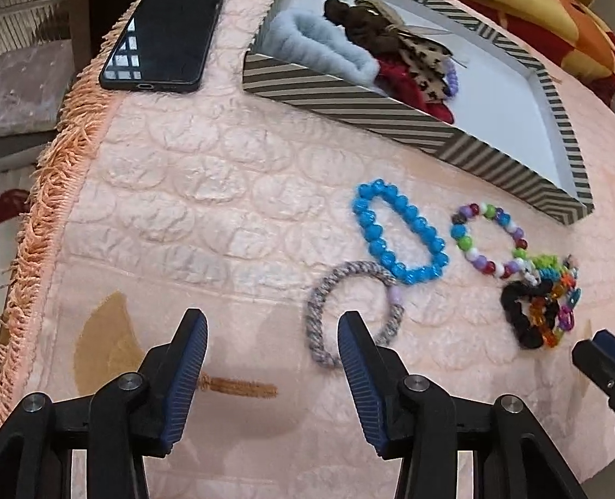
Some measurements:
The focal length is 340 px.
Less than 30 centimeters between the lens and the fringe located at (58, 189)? yes
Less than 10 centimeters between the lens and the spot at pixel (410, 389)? yes
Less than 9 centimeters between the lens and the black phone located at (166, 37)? no
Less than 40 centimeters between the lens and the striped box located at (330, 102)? yes
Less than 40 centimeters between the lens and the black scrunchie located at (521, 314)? yes
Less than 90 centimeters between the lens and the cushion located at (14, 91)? yes
